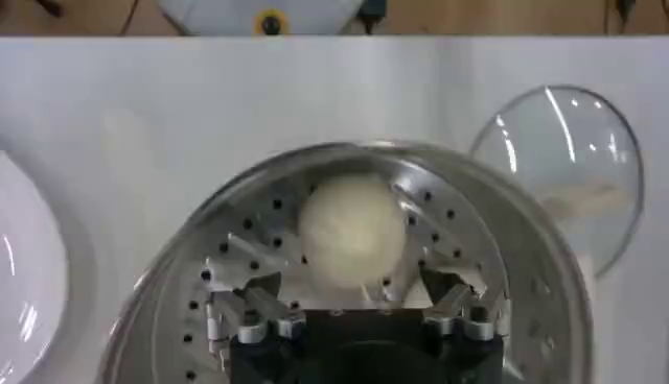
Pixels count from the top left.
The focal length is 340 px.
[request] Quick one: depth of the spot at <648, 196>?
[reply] 50.6 cm.
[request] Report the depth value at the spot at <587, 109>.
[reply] 47.4 cm.
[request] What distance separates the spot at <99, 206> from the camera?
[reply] 34.8 cm.
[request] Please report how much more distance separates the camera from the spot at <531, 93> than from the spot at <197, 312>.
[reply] 21.2 cm.
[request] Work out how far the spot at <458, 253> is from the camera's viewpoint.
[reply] 27.8 cm.
